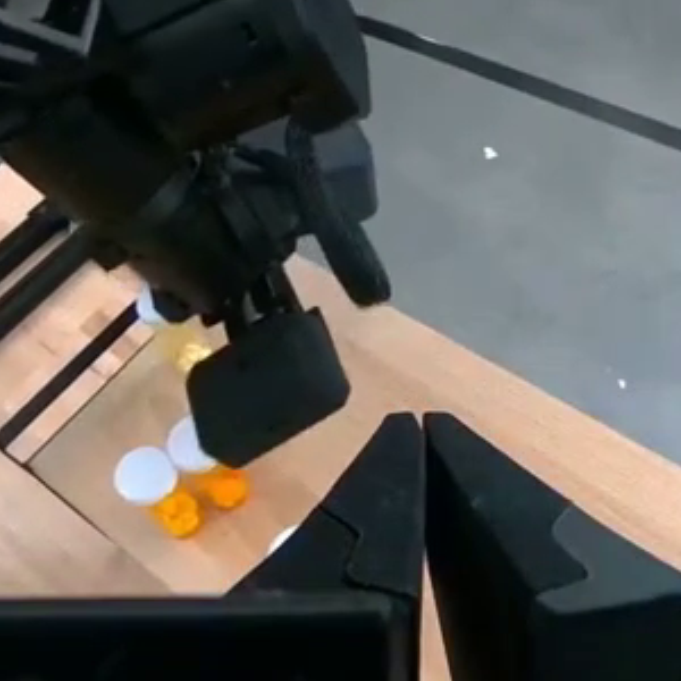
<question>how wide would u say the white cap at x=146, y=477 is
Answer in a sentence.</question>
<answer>From the image, the width of the white cap at x=146, y=477 is estimated at 2.5 centimeters.</answer>
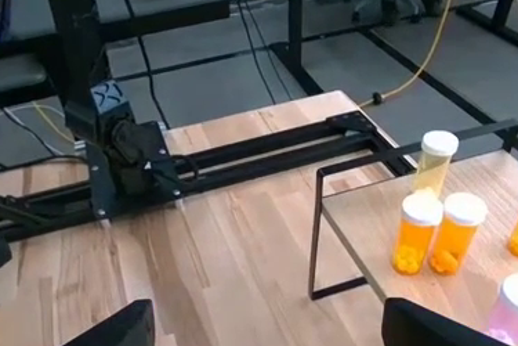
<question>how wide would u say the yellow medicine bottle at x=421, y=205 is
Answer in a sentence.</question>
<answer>From the image, the width of the yellow medicine bottle at x=421, y=205 is estimated at 2.3 centimeters.</answer>
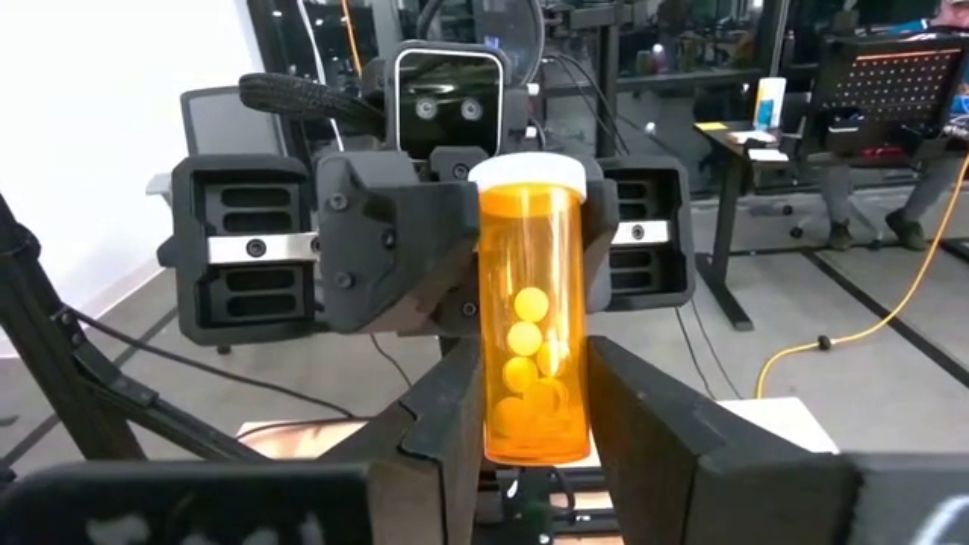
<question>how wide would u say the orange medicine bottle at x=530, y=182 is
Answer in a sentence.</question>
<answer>From the image, the width of the orange medicine bottle at x=530, y=182 is estimated at 2.2 centimeters.</answer>
